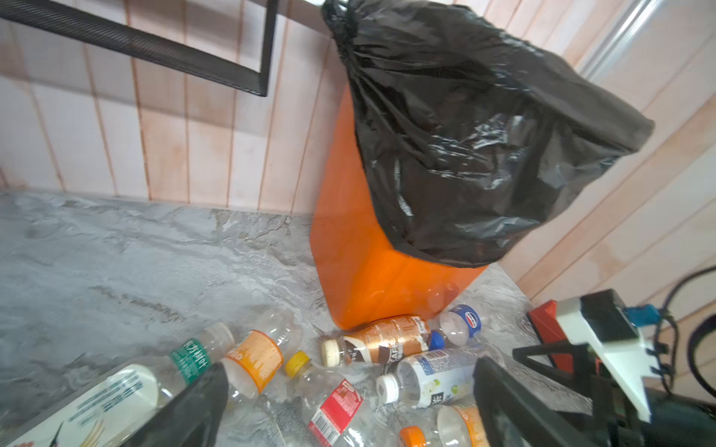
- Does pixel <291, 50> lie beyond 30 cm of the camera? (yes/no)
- yes
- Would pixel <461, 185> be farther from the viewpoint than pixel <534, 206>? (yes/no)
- no
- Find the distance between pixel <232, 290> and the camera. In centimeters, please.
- 39.3 cm
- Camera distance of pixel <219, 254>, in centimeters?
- 43.2 cm
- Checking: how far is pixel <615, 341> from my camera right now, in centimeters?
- 20.8 cm
